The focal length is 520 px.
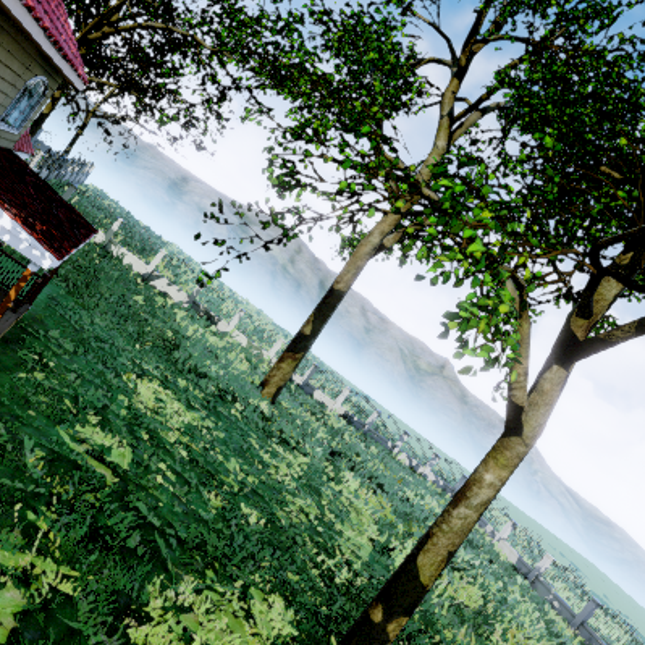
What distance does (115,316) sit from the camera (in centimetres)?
2013

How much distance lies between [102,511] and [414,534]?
1797 centimetres

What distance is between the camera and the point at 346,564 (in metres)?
15.7

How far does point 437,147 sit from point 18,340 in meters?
20.7

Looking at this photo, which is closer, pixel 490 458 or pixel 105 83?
pixel 490 458

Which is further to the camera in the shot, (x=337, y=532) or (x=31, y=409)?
(x=337, y=532)

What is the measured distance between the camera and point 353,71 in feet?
75.8

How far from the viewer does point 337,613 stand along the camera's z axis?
12.9 metres

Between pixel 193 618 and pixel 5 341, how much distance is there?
25.5 feet

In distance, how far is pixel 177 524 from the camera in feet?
35.1

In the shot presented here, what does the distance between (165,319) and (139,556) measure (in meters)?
18.4

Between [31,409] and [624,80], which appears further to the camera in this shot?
[624,80]

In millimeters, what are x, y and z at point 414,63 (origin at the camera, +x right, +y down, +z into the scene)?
(6224, -18060, 35907)

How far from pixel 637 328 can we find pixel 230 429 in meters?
12.8

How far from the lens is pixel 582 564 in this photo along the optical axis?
81722 mm

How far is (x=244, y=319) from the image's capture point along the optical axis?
45.0 meters

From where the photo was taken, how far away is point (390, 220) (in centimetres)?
2541

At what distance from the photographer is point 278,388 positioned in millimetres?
26231

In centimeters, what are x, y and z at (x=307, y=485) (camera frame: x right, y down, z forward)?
(-68, 597, 1971)

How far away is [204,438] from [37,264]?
8.67 meters

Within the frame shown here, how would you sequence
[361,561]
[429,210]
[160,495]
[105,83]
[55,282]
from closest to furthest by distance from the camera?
[429,210] → [160,495] → [361,561] → [55,282] → [105,83]

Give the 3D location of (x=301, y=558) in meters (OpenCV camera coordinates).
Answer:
(-0.66, 6.10, 14.03)

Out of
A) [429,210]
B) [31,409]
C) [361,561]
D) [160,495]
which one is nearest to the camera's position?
[429,210]
